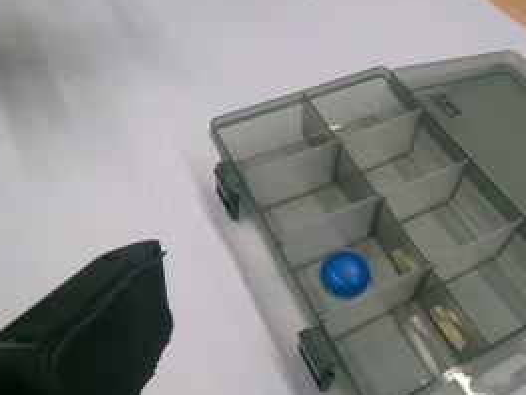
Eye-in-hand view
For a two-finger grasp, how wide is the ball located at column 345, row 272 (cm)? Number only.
2.6
